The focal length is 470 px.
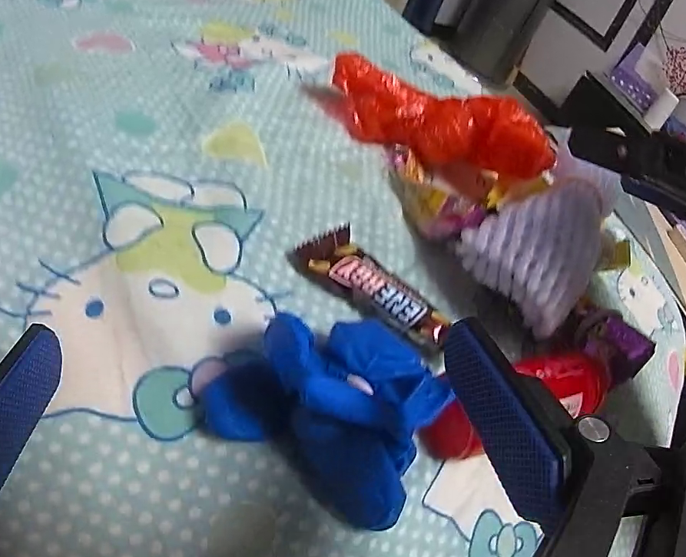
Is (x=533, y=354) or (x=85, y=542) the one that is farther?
(x=533, y=354)

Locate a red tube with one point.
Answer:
[555,381]

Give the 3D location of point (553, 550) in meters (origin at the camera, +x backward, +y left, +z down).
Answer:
(-0.053, -0.030, 0.038)

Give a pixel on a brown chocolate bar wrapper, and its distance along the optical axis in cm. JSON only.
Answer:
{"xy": [371, 289], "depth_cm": 19.0}

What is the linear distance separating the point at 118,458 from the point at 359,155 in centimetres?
20.6

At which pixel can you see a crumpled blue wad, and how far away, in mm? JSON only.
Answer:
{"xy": [323, 412], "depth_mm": 122}

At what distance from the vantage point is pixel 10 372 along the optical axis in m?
0.076

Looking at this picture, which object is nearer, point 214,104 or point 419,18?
point 214,104

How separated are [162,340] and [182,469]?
0.045m

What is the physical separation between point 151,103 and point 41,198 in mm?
87

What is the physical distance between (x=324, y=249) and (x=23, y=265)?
11.9 cm

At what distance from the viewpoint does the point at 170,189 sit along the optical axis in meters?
0.187

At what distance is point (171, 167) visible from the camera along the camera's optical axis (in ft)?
0.639

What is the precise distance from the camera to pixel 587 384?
7.56 inches

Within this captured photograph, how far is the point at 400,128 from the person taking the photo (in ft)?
0.890

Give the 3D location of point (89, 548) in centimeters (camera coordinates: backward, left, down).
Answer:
(-10.2, 6.4, 7.9)

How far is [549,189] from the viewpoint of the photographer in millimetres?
220

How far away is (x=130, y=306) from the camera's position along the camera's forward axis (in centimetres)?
15.0

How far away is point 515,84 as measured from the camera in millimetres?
2441

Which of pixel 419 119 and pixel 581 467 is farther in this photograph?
pixel 419 119
